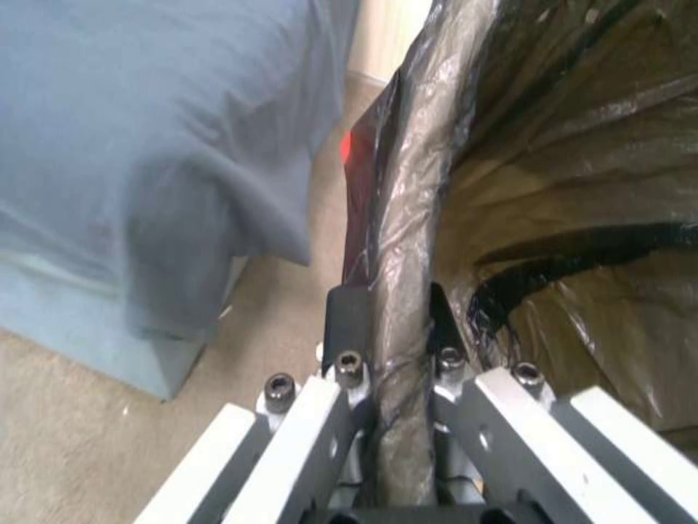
1. What's the distance from my viewpoint to the surface at (25, 435) in meters? No need to be exact. Tell me briefly.
The camera is separated from the surface at (25, 435) by 0.38 m.
2. Depth of the surface at (367, 372) from the viewer in meters? No need to be exact. Tell me briefly.
The z-distance from the camera to the surface at (367, 372) is 0.11 m.
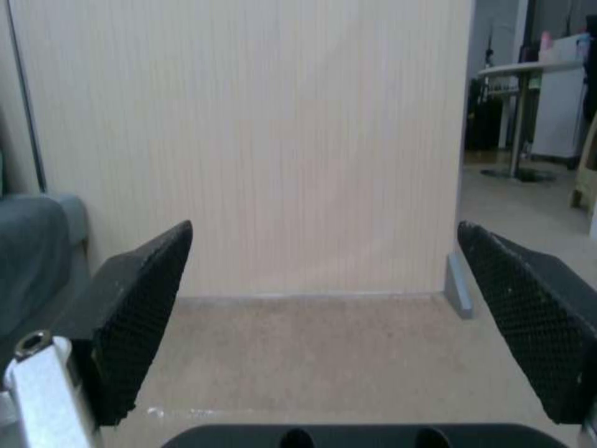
3. What's the distance from my viewpoint to the surface at (579, 102) in meters? No need to be exact. Tell me briefly.
The camera is separated from the surface at (579, 102) by 3.08 m.
4. Depth of the surface at (71, 93) from the viewer in meters? No need to be exact. Tell me briefly.
The z-distance from the camera to the surface at (71, 93) is 0.91 m.
